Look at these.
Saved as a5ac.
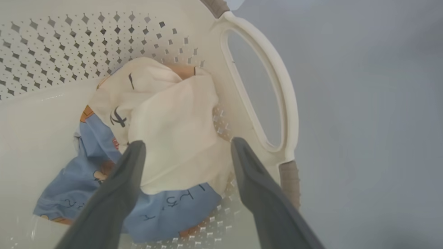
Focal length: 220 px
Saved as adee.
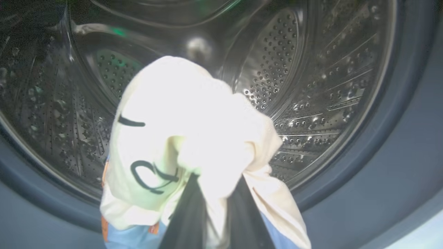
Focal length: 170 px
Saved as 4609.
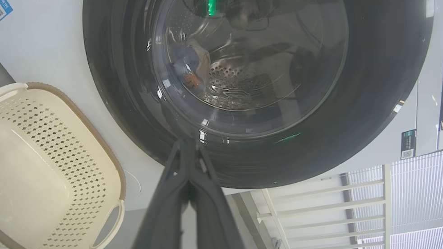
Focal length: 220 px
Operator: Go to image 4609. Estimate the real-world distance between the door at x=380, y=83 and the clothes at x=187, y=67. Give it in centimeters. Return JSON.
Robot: {"value_cm": 29.1}
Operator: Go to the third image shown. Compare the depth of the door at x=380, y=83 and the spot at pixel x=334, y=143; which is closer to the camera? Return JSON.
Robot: {"value": "door at x=380, y=83"}
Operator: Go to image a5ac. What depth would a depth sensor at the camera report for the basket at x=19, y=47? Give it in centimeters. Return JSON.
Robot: {"value_cm": 16.4}
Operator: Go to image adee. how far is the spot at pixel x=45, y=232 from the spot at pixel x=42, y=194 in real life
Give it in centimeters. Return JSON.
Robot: {"value_cm": 3.6}
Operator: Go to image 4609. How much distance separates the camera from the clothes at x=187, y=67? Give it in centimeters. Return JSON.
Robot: {"value_cm": 38.3}
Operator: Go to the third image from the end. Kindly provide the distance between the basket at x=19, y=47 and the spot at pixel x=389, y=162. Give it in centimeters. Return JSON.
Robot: {"value_cm": 51.1}
